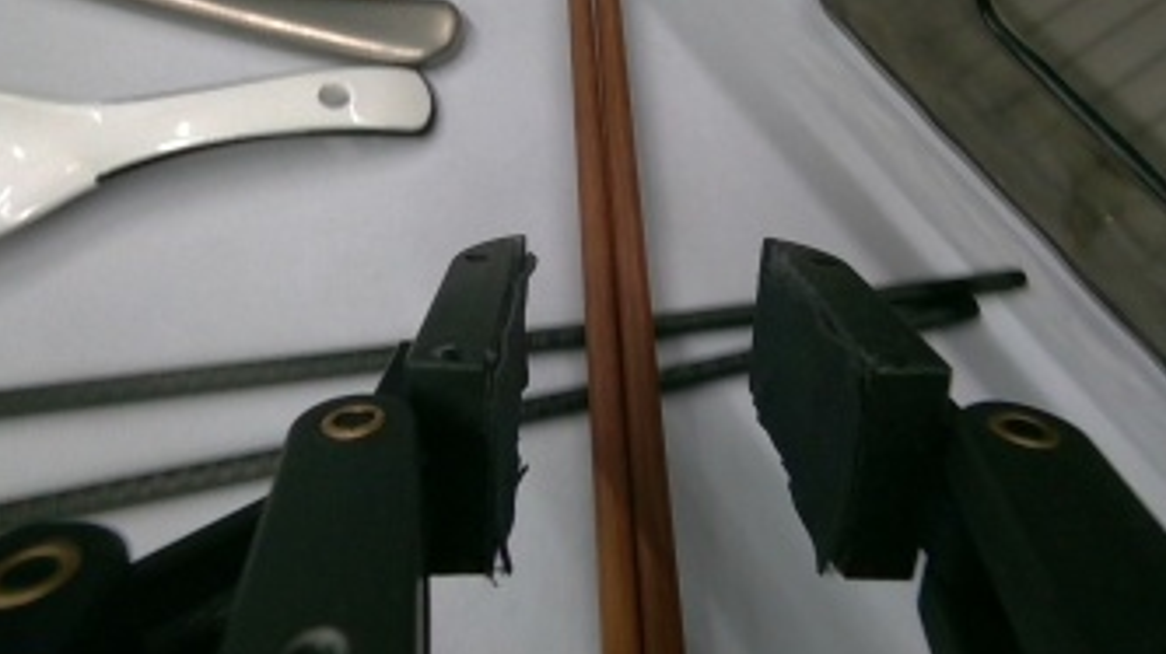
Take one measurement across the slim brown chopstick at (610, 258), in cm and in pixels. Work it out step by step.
Actual span ~ 1.2 cm
Opposite edges: (586, 260), (645, 256)
Span in pixels = sqrt((645 - 586)**2 + (260 - 256)**2) = 59 px
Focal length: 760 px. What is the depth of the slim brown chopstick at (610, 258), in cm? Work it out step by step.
Depth = focal length * actual span / span in pixels = 760 * 1.2 / 59 = 15.5 cm
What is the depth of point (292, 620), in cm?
4.8
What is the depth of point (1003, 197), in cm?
15.6
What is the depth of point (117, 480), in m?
0.139
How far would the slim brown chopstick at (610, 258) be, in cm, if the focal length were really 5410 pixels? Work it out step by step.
Depth = focal length * actual span / span in pixels = 5410 * 1.2 / 59 = 110.0 cm
